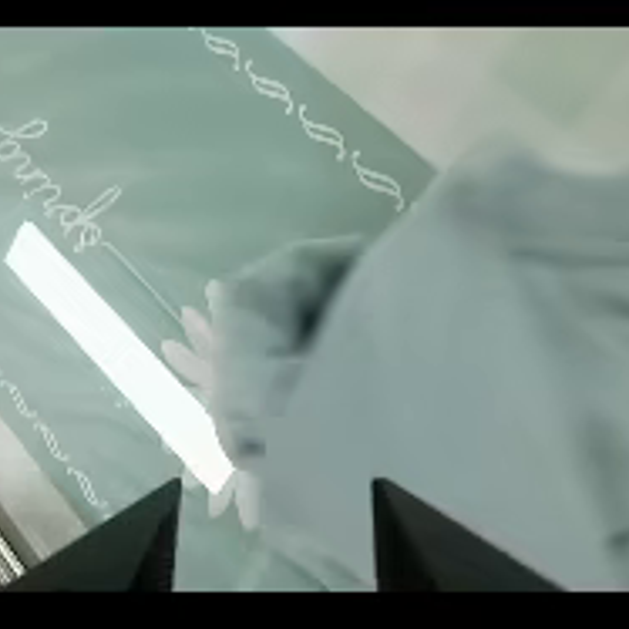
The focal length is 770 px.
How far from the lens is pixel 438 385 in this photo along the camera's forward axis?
0.32m

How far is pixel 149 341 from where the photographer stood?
404mm

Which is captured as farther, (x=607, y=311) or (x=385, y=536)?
(x=607, y=311)

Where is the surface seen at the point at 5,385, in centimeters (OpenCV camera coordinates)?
(-19.2, 4.4, 46.8)

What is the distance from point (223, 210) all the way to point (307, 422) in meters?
0.11

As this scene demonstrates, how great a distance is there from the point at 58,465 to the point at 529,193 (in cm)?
30.8

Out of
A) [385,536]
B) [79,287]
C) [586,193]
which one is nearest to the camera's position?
[385,536]

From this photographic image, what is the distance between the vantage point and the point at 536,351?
0.30 metres

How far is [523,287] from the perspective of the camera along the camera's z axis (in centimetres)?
30.1

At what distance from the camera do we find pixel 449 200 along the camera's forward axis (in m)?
0.31

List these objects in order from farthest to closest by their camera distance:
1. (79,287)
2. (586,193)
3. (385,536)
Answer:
(79,287), (586,193), (385,536)

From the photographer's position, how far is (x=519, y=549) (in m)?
0.30

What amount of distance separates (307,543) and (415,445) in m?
0.08

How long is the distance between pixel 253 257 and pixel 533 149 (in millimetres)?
135

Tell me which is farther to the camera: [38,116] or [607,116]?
[38,116]

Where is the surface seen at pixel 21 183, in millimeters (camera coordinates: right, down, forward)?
(-172, -77, 449)

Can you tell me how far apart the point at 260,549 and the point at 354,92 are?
0.22 m

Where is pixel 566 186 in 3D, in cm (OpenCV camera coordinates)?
(9.1, -4.6, 28.8)

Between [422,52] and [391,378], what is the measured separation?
5.27 inches

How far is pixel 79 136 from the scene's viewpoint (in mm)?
421

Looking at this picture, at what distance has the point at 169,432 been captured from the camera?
400 mm

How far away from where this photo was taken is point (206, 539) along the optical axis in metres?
0.39

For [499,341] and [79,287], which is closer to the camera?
[499,341]
